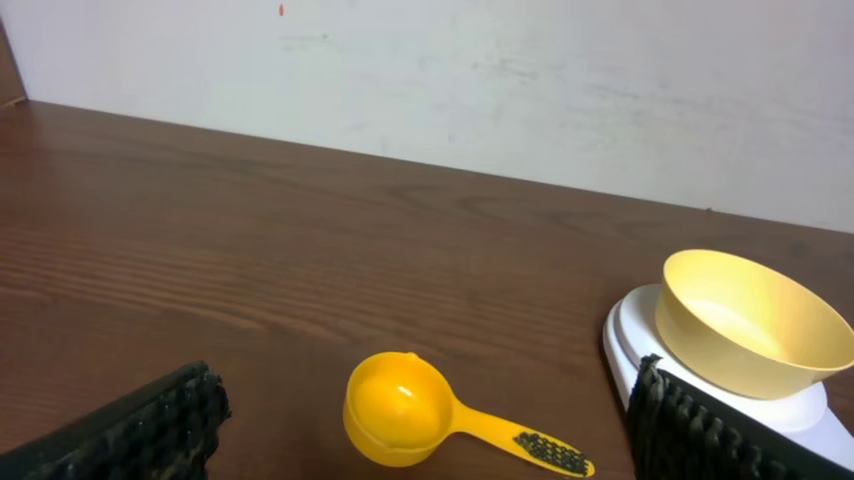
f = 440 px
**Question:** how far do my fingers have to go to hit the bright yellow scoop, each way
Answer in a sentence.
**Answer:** The fingertips need to go 0.6 in to the left, 5.5 in down and 4.8 in forward.

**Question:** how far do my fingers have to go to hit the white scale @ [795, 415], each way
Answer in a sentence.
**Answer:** The fingertips need to go 9.4 in to the right, 6.0 in down and 5.2 in forward.

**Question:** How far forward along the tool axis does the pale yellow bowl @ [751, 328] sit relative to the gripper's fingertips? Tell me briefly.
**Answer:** About 7.7 in, forward only.

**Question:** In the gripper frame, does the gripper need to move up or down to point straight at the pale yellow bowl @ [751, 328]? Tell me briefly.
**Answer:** The gripper should go down.

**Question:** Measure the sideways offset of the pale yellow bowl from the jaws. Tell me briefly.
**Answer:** 9.7 in to the right or so.

